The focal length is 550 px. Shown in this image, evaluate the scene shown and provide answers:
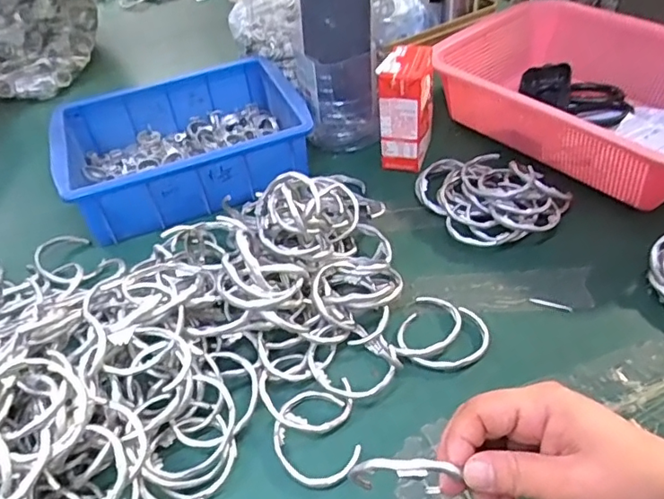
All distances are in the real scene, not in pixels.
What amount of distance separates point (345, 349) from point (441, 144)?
0.297 m

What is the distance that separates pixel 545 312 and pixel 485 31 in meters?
0.342

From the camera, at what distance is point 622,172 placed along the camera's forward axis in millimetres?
472

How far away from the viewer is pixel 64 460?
347 mm

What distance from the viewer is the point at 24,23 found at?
71.9 cm

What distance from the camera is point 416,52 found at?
525 millimetres

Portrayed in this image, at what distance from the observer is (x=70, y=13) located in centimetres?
76.1

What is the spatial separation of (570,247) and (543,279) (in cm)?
3.9

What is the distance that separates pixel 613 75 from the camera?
0.682m

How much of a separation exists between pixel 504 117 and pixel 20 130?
23.13 inches

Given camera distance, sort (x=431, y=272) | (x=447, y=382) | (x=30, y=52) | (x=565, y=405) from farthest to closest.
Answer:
1. (x=30, y=52)
2. (x=431, y=272)
3. (x=447, y=382)
4. (x=565, y=405)

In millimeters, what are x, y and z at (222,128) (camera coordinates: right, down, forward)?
(-123, -135, 611)

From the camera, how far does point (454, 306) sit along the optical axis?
0.437m

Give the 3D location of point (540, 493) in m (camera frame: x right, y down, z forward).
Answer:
(0.100, 0.117, 0.263)

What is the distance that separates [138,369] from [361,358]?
15.9 centimetres

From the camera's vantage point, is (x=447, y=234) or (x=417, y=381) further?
(x=447, y=234)

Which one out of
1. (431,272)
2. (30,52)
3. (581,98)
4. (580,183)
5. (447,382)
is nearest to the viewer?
(447,382)

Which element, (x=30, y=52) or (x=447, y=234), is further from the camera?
(x=30, y=52)

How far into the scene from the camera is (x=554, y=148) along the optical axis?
0.521 m

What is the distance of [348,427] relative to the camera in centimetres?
37.5

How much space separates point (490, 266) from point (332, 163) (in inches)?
8.67

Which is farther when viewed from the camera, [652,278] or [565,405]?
[652,278]

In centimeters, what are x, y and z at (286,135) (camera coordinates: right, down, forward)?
(-4.3, -10.9, 52.2)
